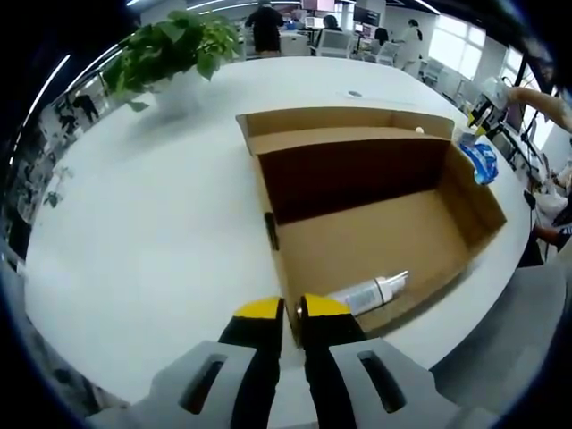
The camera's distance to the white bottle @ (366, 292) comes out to fifteen centimetres.
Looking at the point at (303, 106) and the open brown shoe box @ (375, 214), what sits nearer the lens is the open brown shoe box @ (375, 214).
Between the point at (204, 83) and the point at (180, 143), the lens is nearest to the point at (180, 143).
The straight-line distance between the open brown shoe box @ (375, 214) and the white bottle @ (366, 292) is eleven centimetres.
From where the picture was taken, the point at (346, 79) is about fifty-two centimetres away.
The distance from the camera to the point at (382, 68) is seventy-four centimetres.
